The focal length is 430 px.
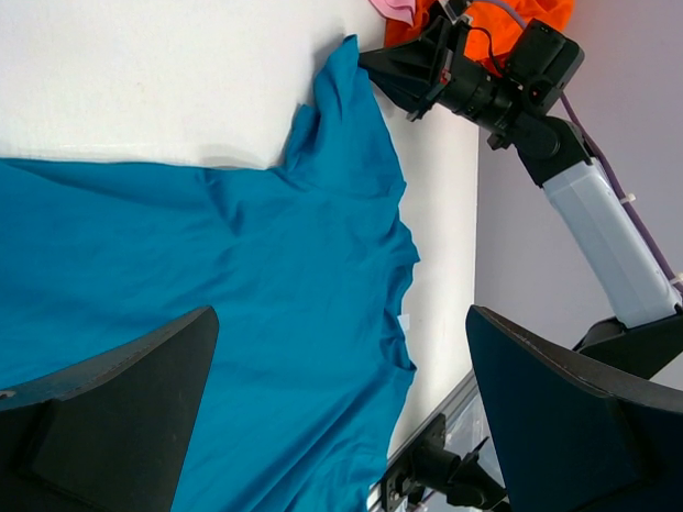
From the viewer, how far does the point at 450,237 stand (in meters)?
0.71

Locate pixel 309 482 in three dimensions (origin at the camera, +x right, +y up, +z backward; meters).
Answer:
(-0.033, -0.238, -0.445)

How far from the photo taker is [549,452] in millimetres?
89

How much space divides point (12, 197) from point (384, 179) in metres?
0.36

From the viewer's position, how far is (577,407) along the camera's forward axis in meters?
0.08

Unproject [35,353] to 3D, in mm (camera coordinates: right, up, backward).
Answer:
(-174, -55, -244)

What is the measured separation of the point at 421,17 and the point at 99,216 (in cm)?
43.5

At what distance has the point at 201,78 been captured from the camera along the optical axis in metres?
0.32

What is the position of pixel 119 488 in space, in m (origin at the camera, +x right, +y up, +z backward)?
(-0.045, -0.048, -0.087)

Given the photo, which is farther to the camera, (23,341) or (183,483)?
(183,483)

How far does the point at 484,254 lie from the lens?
830mm

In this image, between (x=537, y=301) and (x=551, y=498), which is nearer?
(x=551, y=498)

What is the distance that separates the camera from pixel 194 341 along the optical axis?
0.422 feet

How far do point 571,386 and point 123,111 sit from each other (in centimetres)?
29.6

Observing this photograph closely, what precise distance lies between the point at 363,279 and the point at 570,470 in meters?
0.42

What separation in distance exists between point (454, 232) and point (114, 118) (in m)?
0.56

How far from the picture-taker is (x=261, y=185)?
368mm

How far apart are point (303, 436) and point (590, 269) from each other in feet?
1.87

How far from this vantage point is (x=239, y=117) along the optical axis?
0.35 meters

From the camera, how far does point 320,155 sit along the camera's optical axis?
1.386ft

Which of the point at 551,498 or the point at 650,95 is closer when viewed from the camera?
the point at 551,498

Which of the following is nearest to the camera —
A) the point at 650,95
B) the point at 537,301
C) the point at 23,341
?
the point at 23,341

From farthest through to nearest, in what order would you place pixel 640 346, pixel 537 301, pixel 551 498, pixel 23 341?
pixel 537 301
pixel 640 346
pixel 23 341
pixel 551 498
